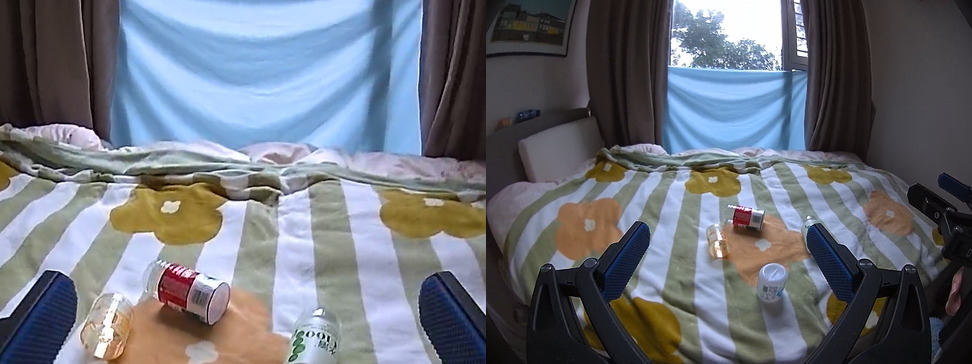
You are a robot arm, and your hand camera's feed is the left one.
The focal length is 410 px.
**What length does the red-labelled bottle at (193, 293) have?
1) 0.227 meters
2) 0.127 meters**
2)

